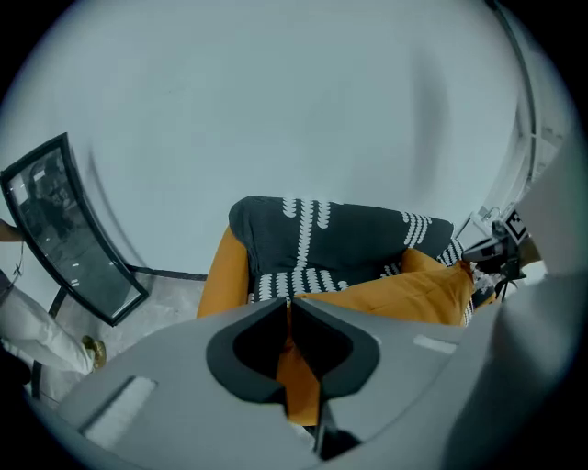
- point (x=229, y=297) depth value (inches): 13
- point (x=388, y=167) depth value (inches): 19
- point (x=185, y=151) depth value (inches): 14
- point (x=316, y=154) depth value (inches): 17
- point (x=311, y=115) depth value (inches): 14
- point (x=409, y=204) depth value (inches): 23
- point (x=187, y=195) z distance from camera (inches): 18
